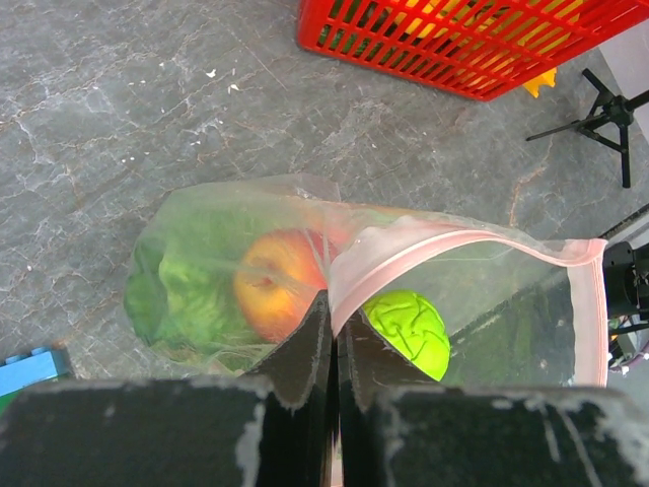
deeper of the point at (615, 118) and the point at (66, 362): the point at (615, 118)
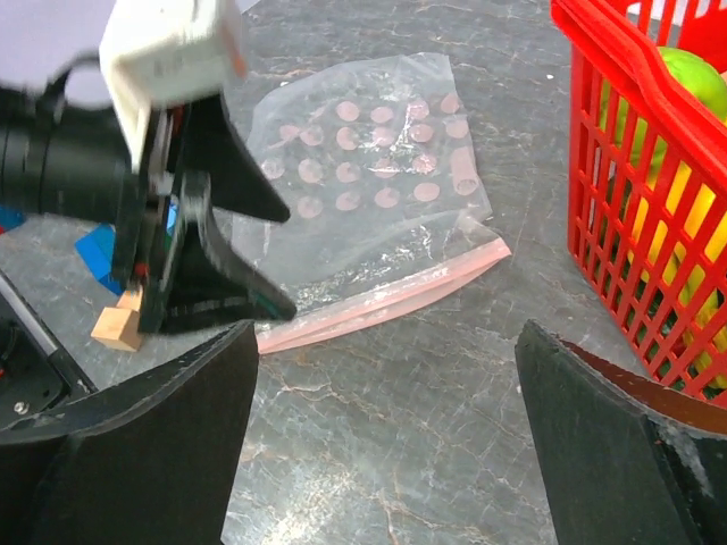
deeper of the point at (469, 237) and the point at (85, 34): the point at (85, 34)
